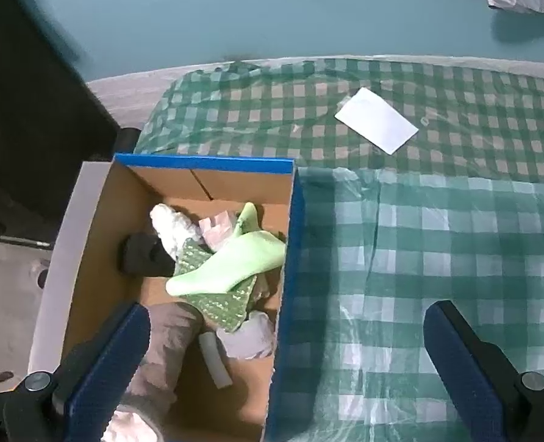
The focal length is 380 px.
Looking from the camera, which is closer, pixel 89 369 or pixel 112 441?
pixel 89 369

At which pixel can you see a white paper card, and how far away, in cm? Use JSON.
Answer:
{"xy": [376, 121], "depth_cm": 87.6}

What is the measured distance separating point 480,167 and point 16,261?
1757mm

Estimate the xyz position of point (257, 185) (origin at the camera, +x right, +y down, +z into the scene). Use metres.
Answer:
(-0.017, -0.041, 0.431)

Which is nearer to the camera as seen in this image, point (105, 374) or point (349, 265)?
point (105, 374)

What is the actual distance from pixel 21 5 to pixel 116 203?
0.82 m

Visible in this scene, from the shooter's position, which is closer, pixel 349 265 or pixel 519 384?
pixel 519 384

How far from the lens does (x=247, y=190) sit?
0.45 m

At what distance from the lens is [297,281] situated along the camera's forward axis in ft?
1.45

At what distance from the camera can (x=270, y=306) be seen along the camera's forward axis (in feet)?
1.42

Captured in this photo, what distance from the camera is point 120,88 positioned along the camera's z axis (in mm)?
1094

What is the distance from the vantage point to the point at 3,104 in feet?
2.40

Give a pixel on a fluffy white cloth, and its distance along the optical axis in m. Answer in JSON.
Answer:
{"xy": [172, 225], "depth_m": 0.448}

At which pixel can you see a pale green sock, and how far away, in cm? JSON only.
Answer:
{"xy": [227, 264], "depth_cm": 39.0}

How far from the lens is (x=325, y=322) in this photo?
419mm

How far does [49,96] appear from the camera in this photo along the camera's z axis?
2.959ft

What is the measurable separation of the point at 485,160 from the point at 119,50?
1.04m

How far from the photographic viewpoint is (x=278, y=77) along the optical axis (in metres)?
0.97

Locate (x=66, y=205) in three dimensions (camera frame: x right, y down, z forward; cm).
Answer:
(-63.5, -3.9, 103.0)

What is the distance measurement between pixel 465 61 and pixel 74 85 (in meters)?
1.17
